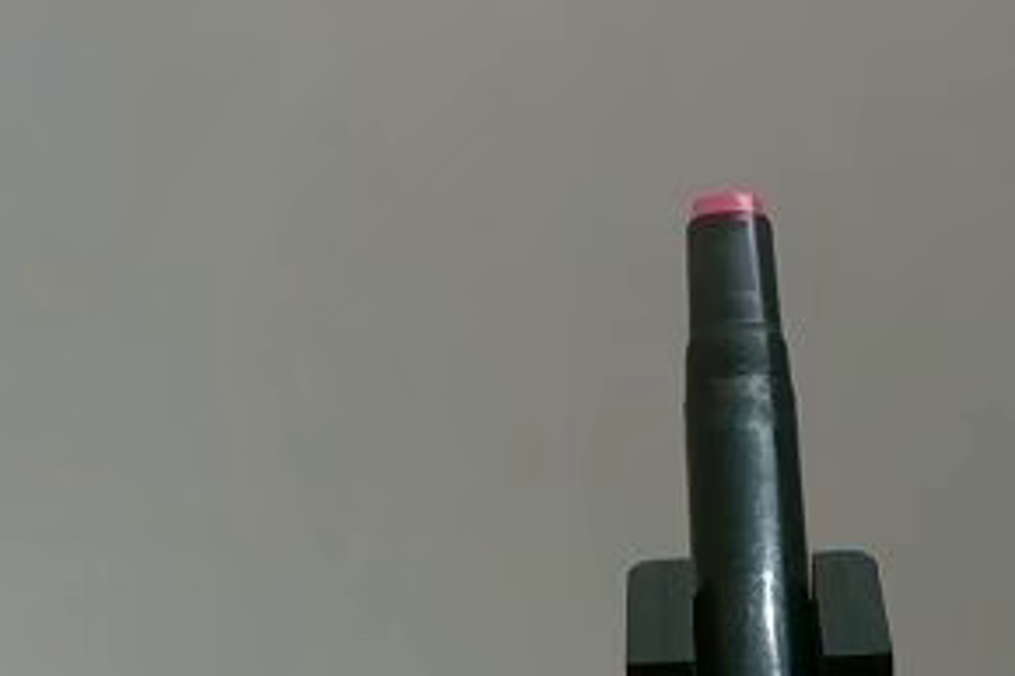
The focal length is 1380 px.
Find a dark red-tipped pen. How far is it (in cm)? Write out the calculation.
Position in the image: (743, 453)
Opposite edges: (694, 537), (802, 530)
Apparent size = sqrt((802 - 694)^2 + (537 - 530)^2) = 108 px
Physical size: about 1.3 cm
Depth = focal length * physical size / apparent size = 1380 * 1.3 / 108 = 16.6 cm
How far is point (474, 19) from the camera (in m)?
0.323
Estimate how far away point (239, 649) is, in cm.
35.3
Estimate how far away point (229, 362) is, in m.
0.346
